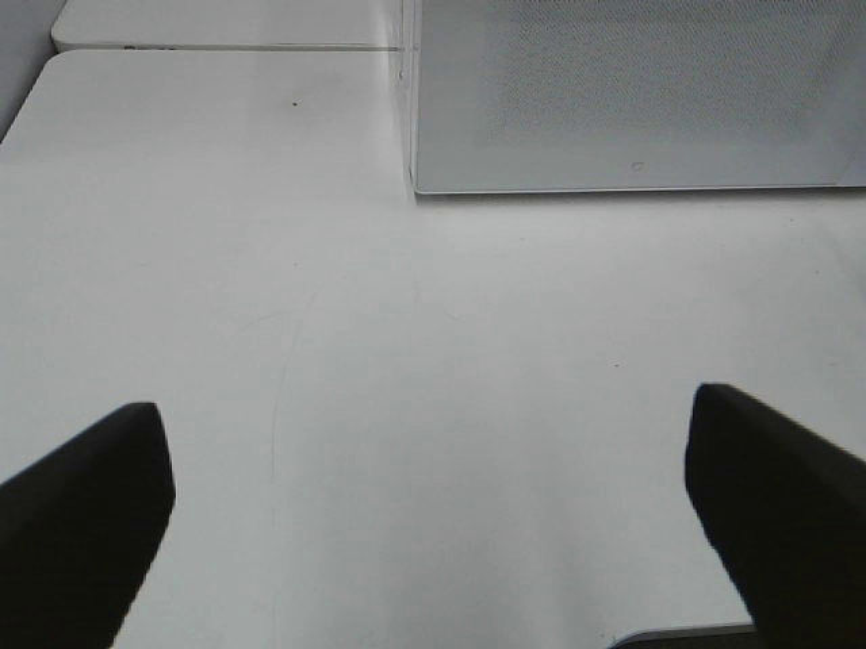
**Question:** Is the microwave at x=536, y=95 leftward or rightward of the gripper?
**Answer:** Right.

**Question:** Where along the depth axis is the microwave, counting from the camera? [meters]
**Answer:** 0.482 meters.

